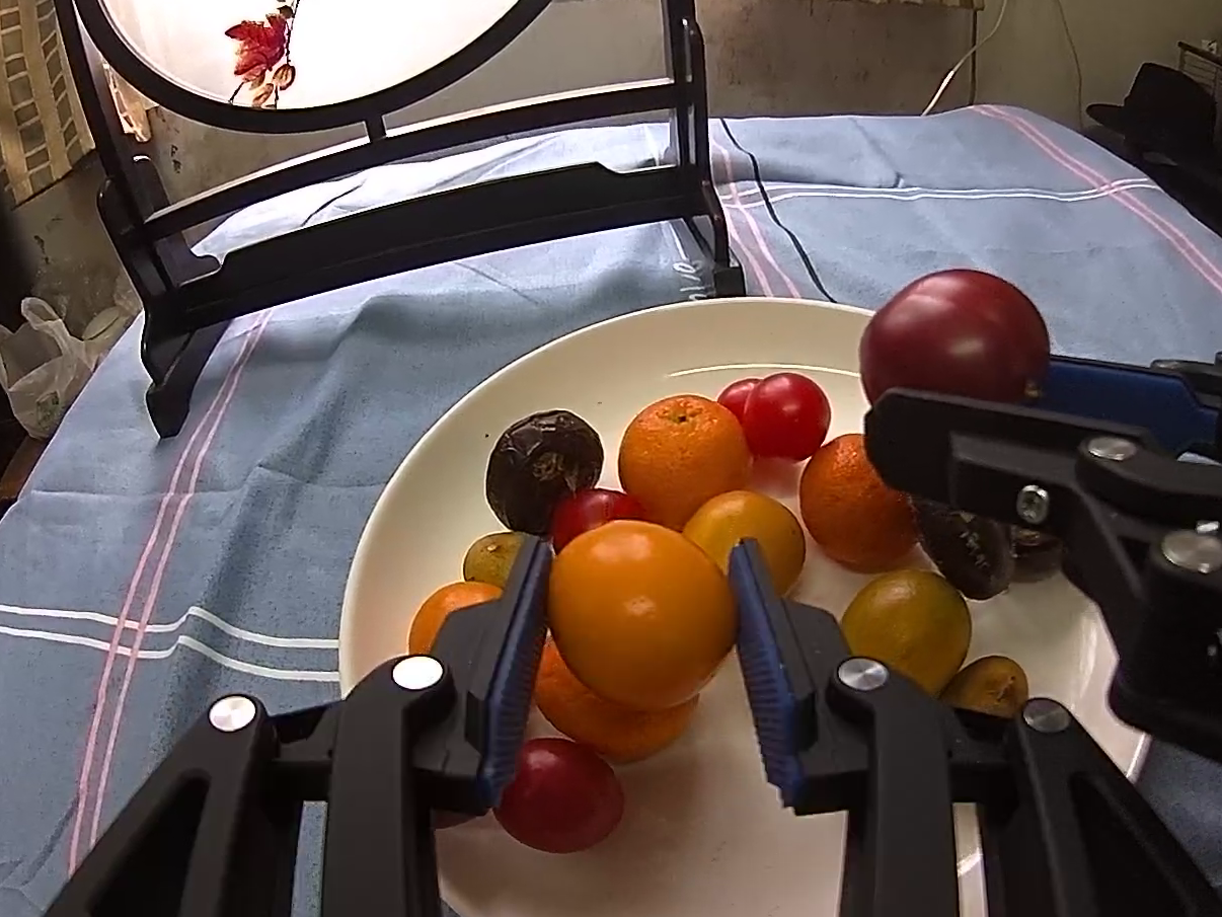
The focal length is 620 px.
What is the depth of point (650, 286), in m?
0.35
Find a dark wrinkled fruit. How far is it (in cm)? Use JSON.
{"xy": [547, 456], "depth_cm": 18.9}
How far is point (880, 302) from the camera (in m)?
0.32
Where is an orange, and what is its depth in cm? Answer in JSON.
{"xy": [637, 607], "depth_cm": 9.8}
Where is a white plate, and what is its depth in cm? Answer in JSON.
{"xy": [705, 914], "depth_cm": 11.6}
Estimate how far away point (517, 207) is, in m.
0.33
